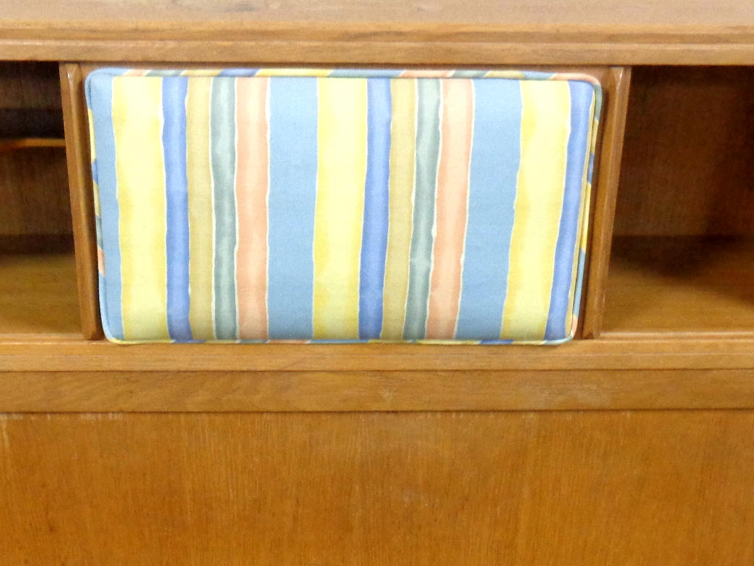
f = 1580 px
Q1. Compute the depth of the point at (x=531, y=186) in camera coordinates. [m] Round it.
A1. 1.6

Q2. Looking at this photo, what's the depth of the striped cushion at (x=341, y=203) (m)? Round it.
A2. 1.6

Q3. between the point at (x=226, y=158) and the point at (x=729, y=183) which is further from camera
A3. point at (x=729, y=183)

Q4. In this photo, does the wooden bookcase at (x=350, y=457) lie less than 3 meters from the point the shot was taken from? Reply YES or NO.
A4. YES

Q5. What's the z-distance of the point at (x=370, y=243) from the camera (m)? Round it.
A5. 1.7

